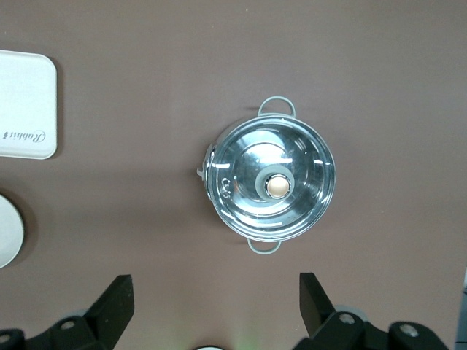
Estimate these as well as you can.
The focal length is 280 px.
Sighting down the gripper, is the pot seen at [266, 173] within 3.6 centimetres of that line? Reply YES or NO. NO
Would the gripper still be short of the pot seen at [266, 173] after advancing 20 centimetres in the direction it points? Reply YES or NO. YES
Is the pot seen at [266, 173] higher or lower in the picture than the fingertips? higher
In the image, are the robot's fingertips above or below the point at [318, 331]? above
